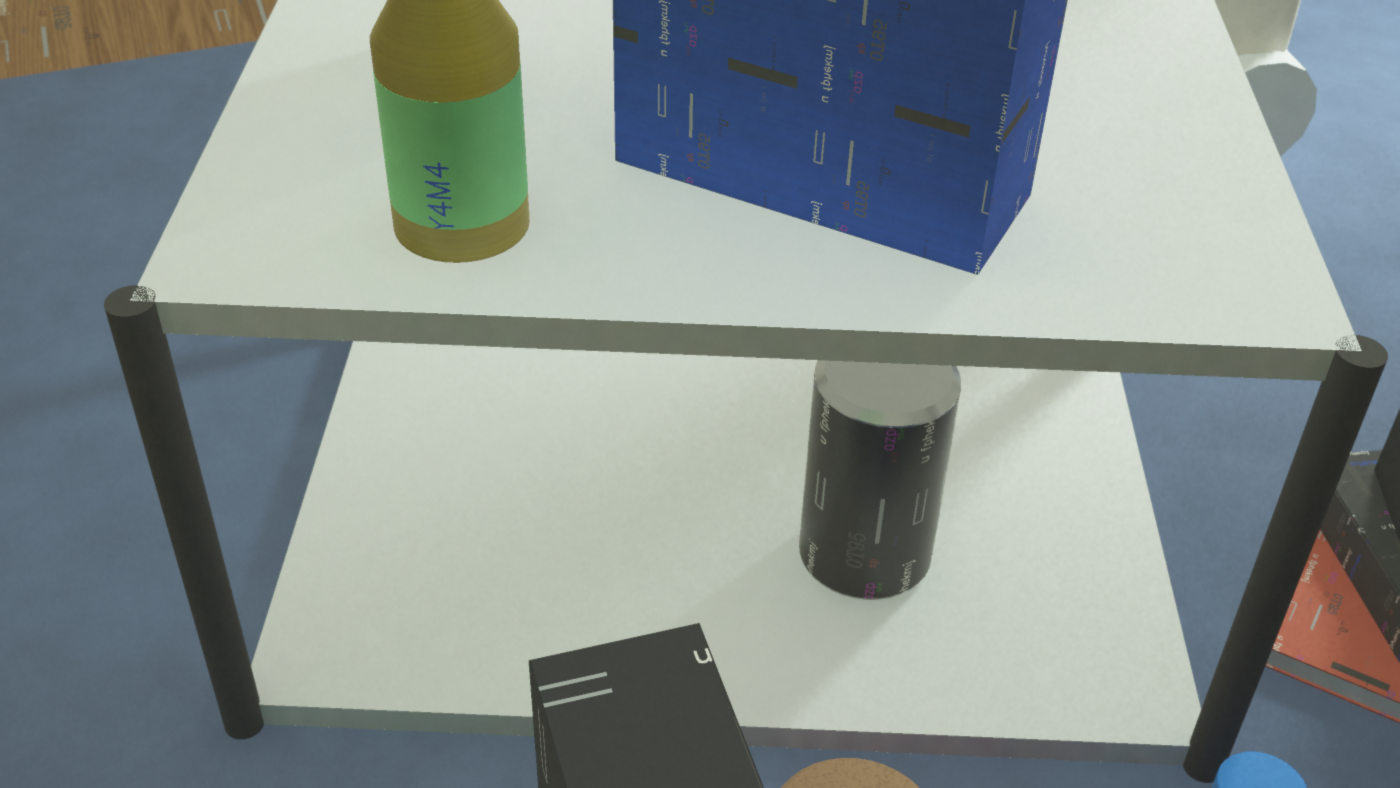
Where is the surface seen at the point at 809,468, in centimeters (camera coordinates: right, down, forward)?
(5.1, 3.5, 75.3)

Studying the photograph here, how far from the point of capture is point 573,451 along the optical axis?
0.855 metres

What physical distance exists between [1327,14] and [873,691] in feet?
2.628

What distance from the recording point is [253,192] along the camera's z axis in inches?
24.62

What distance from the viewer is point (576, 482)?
83.7 cm

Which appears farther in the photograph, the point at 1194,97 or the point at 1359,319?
the point at 1359,319

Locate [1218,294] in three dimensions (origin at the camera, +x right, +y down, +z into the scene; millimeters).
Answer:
(190, -36, 589)

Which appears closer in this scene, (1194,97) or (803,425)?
(1194,97)

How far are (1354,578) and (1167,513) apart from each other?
3.87 inches

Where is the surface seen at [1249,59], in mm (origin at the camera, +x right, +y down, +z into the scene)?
(323, -197, 945)

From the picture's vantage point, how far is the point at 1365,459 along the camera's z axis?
82.4cm

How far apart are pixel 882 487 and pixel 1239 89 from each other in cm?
23.3

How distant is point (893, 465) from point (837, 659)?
4.01 inches

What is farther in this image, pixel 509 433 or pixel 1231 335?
pixel 509 433

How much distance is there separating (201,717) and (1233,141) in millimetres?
522

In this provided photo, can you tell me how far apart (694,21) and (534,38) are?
0.153 meters

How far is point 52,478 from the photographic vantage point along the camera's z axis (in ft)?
2.795

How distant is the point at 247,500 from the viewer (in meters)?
0.843

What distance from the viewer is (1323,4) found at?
128.0 centimetres

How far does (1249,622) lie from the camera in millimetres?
654

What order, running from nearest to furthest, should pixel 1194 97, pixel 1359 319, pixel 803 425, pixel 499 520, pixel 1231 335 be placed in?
pixel 1231 335 → pixel 1194 97 → pixel 499 520 → pixel 803 425 → pixel 1359 319

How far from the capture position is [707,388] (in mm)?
895

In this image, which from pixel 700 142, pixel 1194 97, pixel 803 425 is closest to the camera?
pixel 700 142
